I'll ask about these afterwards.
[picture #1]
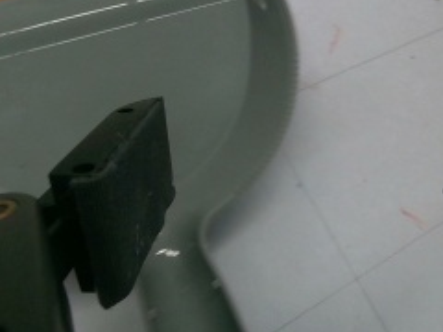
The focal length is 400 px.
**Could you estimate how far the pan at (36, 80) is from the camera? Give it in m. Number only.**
0.195

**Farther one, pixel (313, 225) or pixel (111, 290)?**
pixel (313, 225)

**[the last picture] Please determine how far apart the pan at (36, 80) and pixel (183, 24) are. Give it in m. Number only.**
0.072

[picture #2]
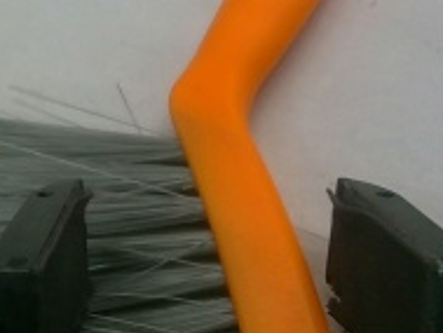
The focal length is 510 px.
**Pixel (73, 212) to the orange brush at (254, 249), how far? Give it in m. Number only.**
0.034

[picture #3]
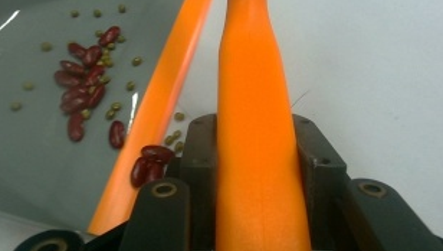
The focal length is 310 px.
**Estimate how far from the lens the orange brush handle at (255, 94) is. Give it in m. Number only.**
0.097

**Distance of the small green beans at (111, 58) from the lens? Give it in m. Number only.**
0.191

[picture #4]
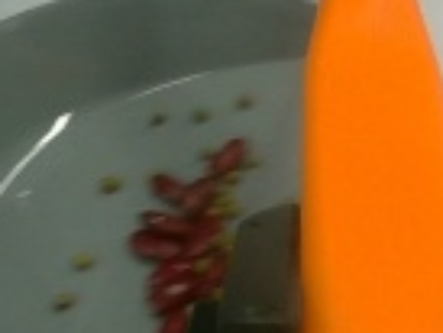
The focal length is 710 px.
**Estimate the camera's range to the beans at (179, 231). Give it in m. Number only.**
0.216

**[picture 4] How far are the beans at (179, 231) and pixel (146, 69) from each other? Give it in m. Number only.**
0.074

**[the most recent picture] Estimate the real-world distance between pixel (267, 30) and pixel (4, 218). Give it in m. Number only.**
0.111

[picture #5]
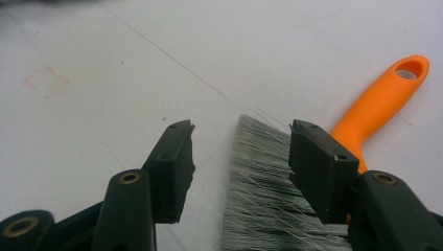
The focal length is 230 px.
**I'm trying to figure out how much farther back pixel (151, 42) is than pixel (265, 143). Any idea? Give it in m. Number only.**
0.075

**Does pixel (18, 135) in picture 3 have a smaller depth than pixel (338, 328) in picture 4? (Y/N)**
N.

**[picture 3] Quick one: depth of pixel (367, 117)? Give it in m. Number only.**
0.174

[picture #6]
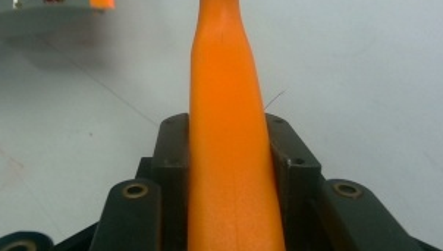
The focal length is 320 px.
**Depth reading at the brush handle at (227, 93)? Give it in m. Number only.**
0.098

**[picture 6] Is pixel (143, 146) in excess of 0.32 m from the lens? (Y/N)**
N.

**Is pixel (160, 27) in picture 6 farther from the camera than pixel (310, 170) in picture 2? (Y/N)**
Y.

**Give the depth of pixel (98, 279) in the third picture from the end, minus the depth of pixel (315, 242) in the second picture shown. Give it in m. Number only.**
0.104

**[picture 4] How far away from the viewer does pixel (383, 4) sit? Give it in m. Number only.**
0.126

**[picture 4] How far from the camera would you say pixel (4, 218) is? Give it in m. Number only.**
0.236

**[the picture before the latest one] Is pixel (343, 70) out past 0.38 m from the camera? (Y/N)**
N.

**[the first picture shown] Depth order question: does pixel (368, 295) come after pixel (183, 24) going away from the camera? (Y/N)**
N.

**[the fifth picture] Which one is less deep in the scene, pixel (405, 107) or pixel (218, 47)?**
pixel (405, 107)

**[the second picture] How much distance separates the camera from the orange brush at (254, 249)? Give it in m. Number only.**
0.095

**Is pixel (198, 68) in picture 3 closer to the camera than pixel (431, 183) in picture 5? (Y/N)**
N.

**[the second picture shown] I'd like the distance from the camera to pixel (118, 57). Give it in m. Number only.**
0.154

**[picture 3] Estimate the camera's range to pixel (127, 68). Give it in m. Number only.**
0.187

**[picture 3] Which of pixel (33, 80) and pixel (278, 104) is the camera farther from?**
pixel (33, 80)

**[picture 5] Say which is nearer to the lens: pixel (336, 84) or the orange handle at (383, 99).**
orange handle at (383, 99)

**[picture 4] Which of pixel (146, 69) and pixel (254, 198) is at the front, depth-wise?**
pixel (254, 198)

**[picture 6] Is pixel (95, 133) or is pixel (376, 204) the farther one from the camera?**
pixel (95, 133)

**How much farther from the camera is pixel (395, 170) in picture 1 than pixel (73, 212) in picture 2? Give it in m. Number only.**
0.102

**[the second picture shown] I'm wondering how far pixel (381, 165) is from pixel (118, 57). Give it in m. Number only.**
0.081

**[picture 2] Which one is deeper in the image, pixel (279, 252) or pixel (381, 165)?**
pixel (381, 165)

